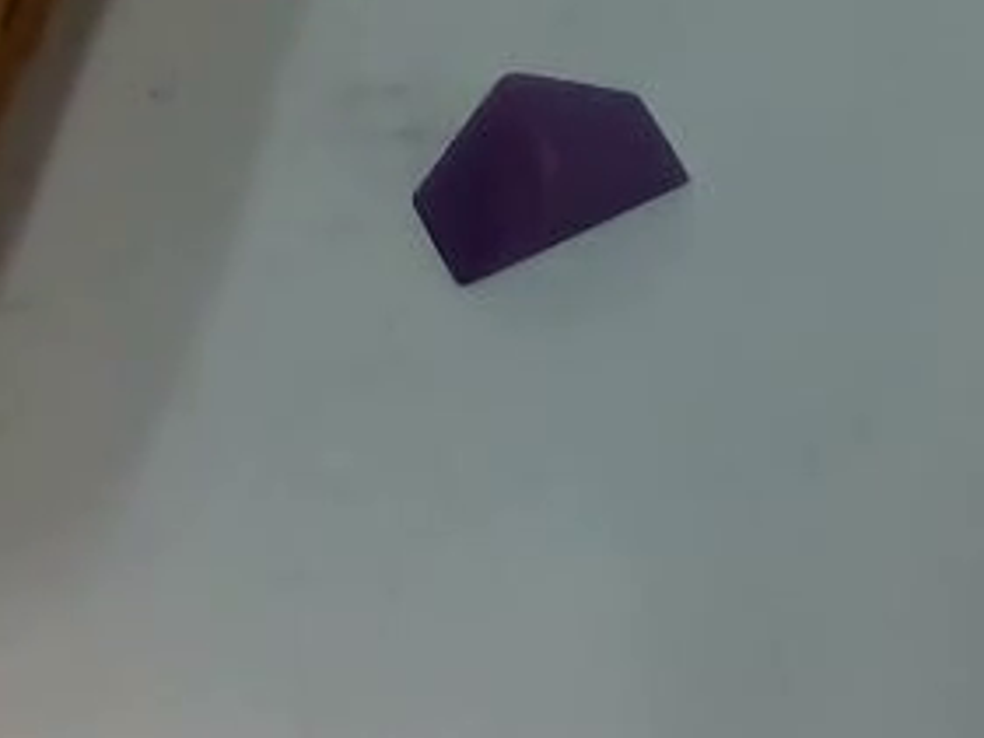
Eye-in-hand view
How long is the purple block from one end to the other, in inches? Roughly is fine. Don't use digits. two inches
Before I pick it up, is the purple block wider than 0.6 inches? yes
